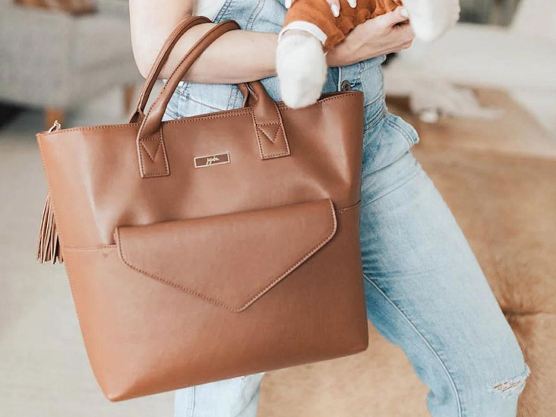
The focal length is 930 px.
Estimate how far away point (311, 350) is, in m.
1.202
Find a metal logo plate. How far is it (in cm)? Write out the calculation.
Location: (212, 160)
Endpoints: (194, 163), (229, 157)
Span in pixels = sqrt((229 - 194)**2 + (163 - 157)**2) = 36 px
Real span ~ 4.3 cm
Distance = focal length * real span / span in pixels = 930 * 4.3 / 36 = 111.1 cm
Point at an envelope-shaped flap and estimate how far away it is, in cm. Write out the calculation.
Location: (229, 251)
Endpoints: (124, 262), (333, 235)
Span in pixels = sqrt((333 - 124)**2 + (262 - 235)**2) = 211 px
Real span ~ 25.5 cm
Distance = focal length * real span / span in pixels = 930 * 25.5 / 211 = 112.4 cm
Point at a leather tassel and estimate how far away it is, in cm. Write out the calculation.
Location: (48, 237)
Endpoints: (47, 194), (49, 261)
Span in pixels = sqrt((49 - 47)**2 + (261 - 194)**2) = 67 px
Real span ~ 8.6 cm
Distance = focal length * real span / span in pixels = 930 * 8.6 / 67 = 119.4 cm
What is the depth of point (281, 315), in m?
1.166
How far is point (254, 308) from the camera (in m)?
1.152
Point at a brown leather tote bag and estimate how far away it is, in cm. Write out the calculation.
Location: (209, 234)
Endpoints: (40, 259), (360, 192)
Span in pixels = sqrt((360 - 40)**2 + (259 - 192)**2) = 327 px
Real span ~ 40.0 cm
Distance = focal length * real span / span in pixels = 930 * 40.0 / 327 = 113.8 cm
